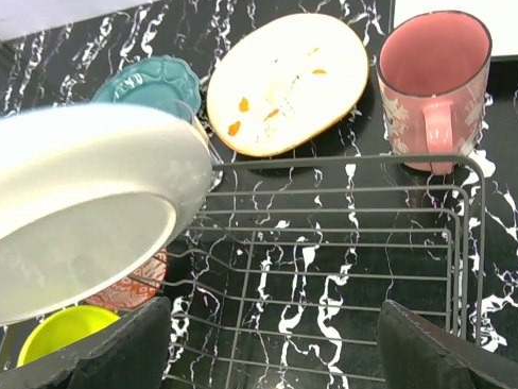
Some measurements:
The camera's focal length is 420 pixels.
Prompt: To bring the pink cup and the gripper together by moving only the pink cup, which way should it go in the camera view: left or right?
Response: Left

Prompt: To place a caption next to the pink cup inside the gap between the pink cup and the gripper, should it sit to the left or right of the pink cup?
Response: Left

